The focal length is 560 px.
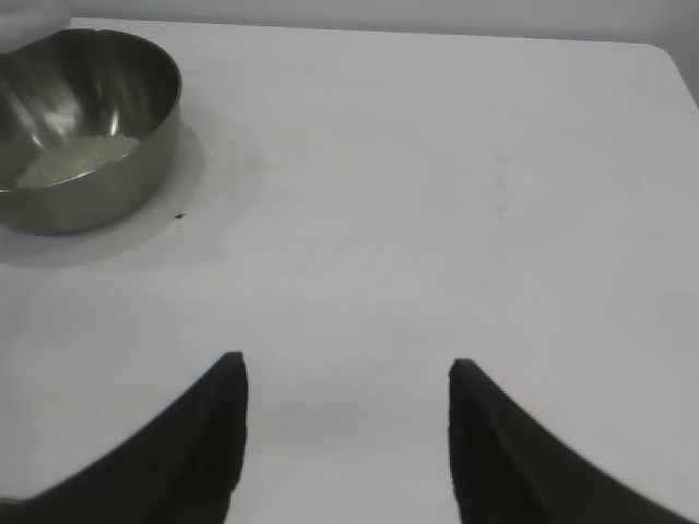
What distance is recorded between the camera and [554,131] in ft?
1.614

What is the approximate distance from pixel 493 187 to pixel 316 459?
0.252 metres

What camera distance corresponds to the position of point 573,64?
0.557m

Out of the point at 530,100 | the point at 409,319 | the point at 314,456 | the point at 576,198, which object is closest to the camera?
the point at 314,456

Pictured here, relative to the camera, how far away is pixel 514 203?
0.438 metres

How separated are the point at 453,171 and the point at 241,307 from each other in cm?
20.5

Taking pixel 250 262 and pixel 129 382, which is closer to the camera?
pixel 129 382

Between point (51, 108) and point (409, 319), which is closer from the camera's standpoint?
point (409, 319)

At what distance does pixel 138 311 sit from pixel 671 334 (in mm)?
351

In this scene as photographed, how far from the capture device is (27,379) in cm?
34.9

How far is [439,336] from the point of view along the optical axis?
0.365 metres

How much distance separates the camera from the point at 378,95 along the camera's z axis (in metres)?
0.527

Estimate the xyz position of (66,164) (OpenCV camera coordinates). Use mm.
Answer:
(-232, -69, 457)

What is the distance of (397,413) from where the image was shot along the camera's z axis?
33.6cm

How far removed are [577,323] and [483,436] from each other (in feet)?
0.991

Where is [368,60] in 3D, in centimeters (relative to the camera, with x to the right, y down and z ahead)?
(1.6, -19.1, 56.5)

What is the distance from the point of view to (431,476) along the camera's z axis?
0.315 m

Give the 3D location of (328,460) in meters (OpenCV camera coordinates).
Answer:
(-0.014, 0.119, 0.319)

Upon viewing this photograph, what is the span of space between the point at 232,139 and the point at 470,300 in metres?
0.251

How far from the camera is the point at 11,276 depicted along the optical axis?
0.400 meters

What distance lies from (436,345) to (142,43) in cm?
32.0

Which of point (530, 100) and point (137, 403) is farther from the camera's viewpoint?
point (530, 100)

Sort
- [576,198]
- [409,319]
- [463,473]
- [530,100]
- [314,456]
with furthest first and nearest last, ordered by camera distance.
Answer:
[530,100] → [576,198] → [409,319] → [314,456] → [463,473]
